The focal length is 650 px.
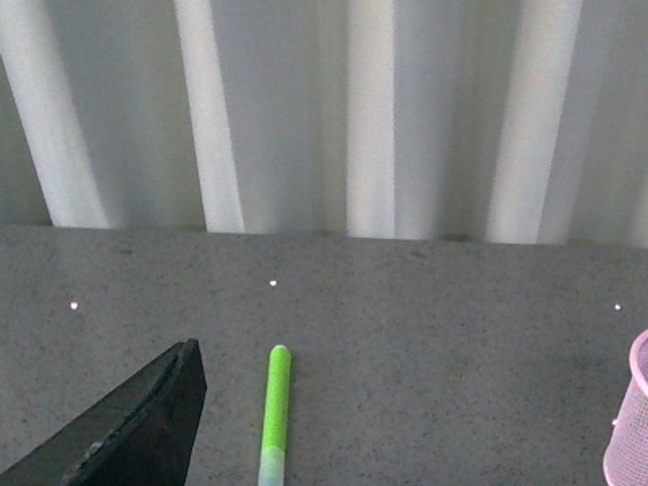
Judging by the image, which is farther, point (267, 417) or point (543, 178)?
point (543, 178)

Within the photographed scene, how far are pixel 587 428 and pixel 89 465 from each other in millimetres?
438

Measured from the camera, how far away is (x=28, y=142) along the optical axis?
2.127ft

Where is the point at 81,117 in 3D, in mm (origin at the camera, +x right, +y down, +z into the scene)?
(-219, -115, 615)

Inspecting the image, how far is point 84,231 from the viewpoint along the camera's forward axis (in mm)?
680

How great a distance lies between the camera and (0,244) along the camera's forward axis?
66.4 centimetres

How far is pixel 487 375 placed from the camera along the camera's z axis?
0.490 meters

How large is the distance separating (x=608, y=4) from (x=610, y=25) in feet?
0.072

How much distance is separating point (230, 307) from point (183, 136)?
0.637 ft

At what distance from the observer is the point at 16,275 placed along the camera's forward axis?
61.8 cm

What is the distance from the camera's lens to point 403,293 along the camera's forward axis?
582mm

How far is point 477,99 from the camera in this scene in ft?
1.983

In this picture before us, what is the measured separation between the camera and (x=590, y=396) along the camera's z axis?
1.533ft

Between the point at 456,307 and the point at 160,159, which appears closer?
the point at 456,307

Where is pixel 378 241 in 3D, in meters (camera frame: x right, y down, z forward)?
(0.057, -0.002, 0.657)

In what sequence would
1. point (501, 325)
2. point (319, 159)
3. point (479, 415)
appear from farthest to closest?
1. point (319, 159)
2. point (501, 325)
3. point (479, 415)

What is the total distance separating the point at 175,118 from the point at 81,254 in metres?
0.158

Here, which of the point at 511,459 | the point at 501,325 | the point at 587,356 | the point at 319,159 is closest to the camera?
the point at 511,459

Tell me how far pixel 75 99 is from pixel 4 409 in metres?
0.275

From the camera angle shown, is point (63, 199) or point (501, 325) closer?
point (501, 325)

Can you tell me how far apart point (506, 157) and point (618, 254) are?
0.158 m

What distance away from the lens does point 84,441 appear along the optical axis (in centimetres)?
7.8

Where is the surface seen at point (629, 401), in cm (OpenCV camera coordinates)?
(18.3, 9.5, 36.9)
